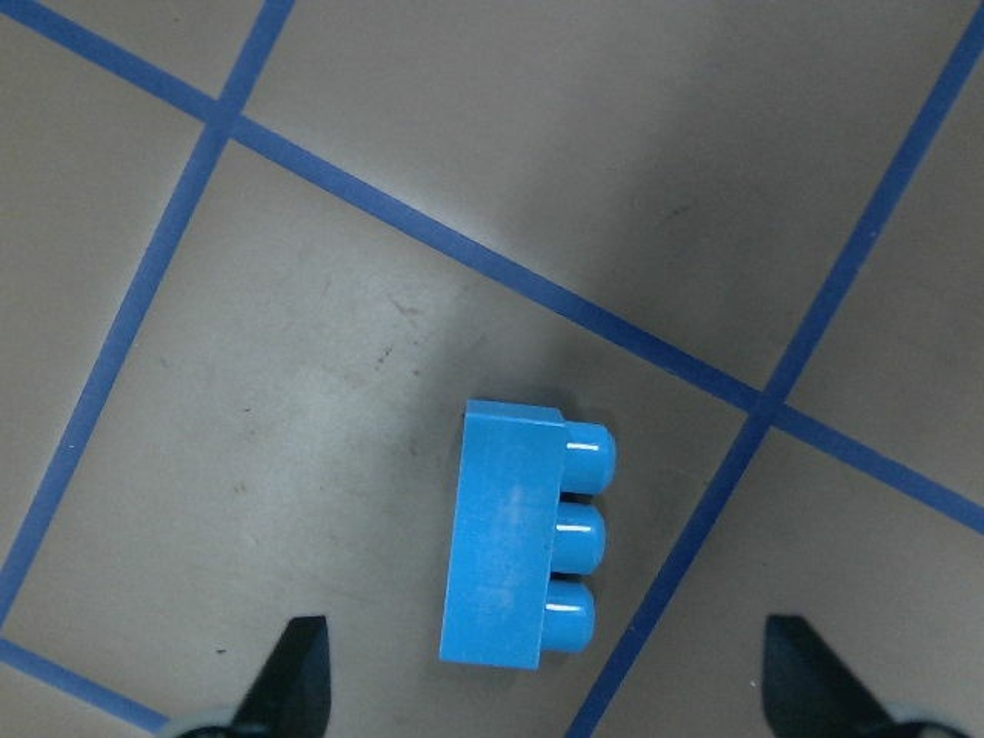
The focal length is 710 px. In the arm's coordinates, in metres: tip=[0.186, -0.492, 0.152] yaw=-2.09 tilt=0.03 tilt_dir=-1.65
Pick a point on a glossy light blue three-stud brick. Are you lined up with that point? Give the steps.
Glossy light blue three-stud brick: pixel (517, 538)
Spot straight below the gripper: (524, 501)
Gap right in the picture ≈ -0.002 m
Gap up in the picture ≈ -0.014 m
Picture right, in the arm's axes = (cos(yaw), sin(yaw)) = (cos(-2.09), sin(-2.09)) = (-0.496, -0.868)
Picture up, in the arm's axes = (-sin(yaw), cos(yaw)) = (0.868, -0.496)
Move = gap right * picture right + gap up * picture up = -0.002 * (-0.496, -0.868) + (-0.014) * (0.868, -0.496) = (-0.011, 0.009) m
Target = tip + move = (0.186, -0.492) + (-0.011, 0.009) = (0.175, -0.483) m
Length of the move = sqrt((-0.011)^2 + 0.009^2) = 0.014 m
Lined up (within 0.02 m)? 0.014 < 0.02, so yes
